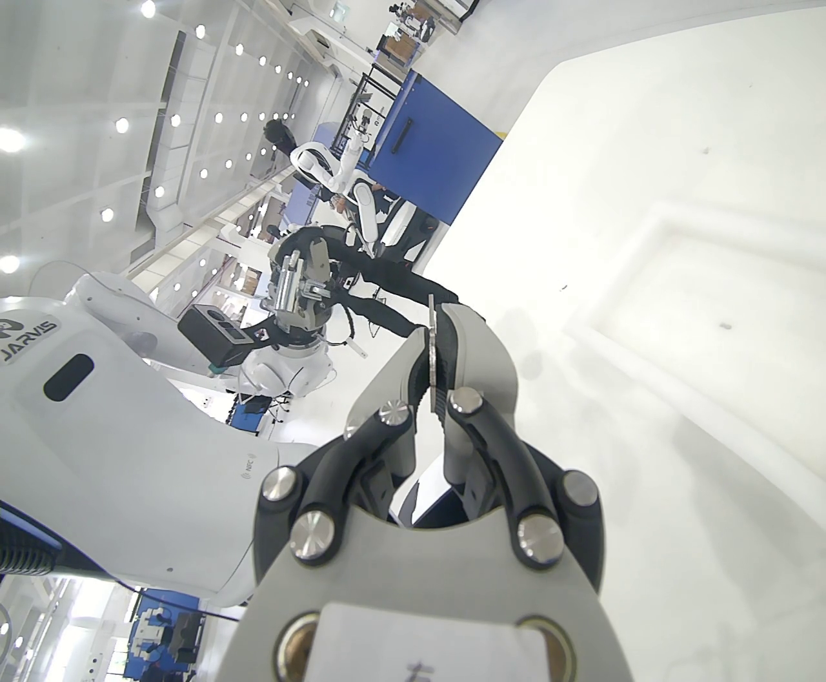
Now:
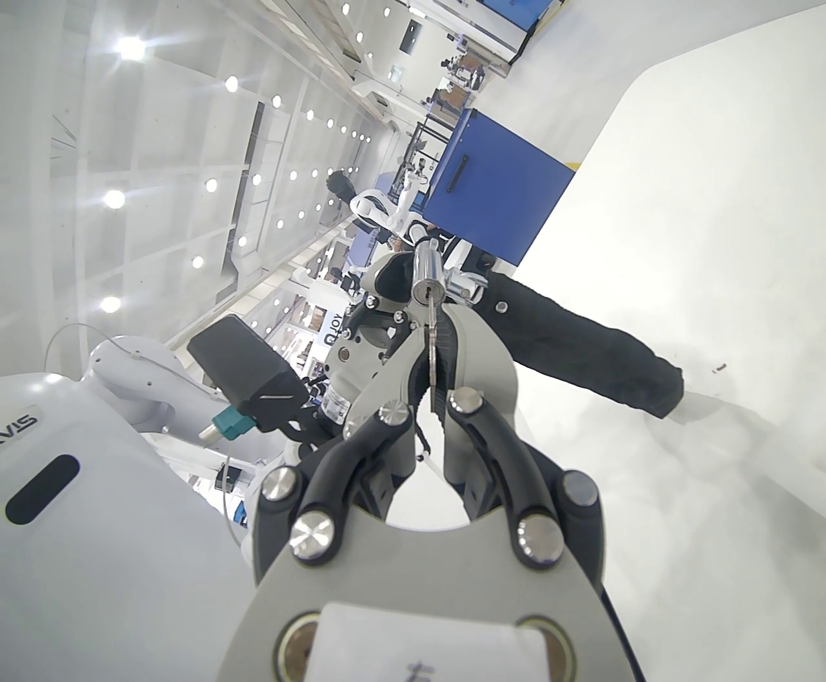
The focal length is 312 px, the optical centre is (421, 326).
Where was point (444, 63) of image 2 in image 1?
[392, 8]
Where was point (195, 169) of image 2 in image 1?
[103, 106]
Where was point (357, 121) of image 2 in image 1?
[294, 61]
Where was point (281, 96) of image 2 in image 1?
[205, 26]
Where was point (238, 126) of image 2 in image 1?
[154, 57]
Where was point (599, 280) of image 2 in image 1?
[508, 235]
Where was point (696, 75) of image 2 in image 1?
[590, 75]
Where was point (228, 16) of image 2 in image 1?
out of view
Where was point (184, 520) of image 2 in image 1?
[182, 417]
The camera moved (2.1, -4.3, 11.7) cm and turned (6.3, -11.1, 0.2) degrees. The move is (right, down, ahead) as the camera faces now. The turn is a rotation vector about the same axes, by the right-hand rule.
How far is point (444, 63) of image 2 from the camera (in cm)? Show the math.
Same point in image 1: (392, 8)
Lens distortion: too large to triangulate
Estimated depth ≈ 549.5 cm
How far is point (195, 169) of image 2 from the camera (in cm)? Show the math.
Same point in image 1: (103, 106)
Lens distortion: too large to triangulate
Estimated depth ≈ 365.2 cm
